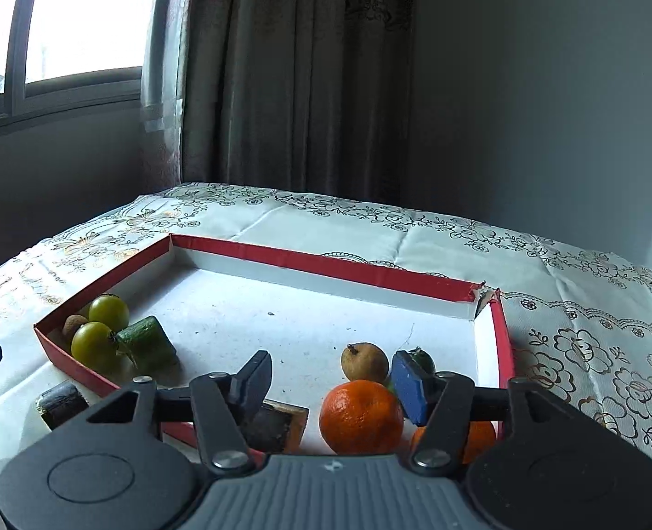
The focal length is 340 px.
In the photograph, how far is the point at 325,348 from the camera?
0.244 m

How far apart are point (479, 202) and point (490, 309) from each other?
37.22 inches

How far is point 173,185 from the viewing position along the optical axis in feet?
2.345

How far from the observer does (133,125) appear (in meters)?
0.730

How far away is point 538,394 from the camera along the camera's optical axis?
74 millimetres

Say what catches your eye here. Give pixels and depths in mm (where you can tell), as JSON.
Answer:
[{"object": "small dark green fruit", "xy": [423, 361]}, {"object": "longan", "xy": [365, 361], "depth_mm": 199}, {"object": "tabletop", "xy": [565, 338], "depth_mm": 261}, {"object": "dark cylinder", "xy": [62, 404], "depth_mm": 136}, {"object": "red tray", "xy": [336, 266], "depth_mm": 300}, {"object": "orange", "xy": [361, 418], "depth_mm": 150}]

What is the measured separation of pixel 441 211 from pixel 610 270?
2.619 ft

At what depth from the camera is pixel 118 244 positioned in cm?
38.8

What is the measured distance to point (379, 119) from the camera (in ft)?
3.673

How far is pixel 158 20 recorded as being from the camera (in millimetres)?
593

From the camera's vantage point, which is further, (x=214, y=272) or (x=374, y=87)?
(x=374, y=87)

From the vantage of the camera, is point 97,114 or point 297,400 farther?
point 97,114

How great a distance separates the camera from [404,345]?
24.9 centimetres

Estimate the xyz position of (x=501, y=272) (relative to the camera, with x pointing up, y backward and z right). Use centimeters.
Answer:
(-0.8, -37.9, 21.2)

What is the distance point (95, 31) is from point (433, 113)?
1109 millimetres

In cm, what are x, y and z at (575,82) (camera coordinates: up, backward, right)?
(57.0, -73.5, 76.0)

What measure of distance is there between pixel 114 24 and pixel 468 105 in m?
1.115

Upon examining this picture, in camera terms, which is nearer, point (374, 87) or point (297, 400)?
point (297, 400)
